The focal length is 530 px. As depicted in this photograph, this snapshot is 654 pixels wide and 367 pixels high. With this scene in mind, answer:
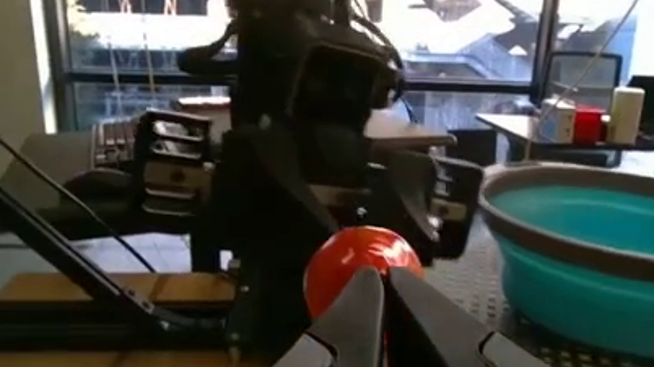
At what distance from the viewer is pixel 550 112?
2.140 metres

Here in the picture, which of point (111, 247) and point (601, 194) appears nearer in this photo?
point (601, 194)

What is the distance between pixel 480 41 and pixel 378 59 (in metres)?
3.478

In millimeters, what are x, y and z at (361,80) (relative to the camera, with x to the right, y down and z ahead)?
(18, -53, 275)

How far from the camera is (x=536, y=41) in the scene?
349.6 centimetres

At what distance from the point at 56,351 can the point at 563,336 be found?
0.472 metres

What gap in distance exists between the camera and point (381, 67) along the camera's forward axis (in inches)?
10.80

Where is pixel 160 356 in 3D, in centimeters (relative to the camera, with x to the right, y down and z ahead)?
(-16.6, 17.3, 52.7)

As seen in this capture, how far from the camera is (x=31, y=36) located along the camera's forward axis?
306.1 centimetres

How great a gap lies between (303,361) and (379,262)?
0.048 metres

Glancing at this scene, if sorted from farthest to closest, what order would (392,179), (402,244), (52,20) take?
(52,20) > (392,179) > (402,244)

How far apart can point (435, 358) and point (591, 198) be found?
405 millimetres

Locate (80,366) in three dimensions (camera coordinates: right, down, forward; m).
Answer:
(-0.236, 0.176, 0.505)

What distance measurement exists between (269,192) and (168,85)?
344.5cm

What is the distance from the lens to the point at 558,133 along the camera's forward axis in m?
2.122

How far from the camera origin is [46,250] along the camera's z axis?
501 mm

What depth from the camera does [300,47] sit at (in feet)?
0.870

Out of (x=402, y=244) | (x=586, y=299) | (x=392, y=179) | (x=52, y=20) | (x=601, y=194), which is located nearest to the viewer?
(x=402, y=244)

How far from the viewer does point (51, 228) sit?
19.93 inches

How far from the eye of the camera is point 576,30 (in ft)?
11.289

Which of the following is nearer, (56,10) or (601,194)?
(601,194)

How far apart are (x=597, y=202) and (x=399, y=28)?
321.6cm

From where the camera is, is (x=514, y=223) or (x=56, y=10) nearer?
(x=514, y=223)
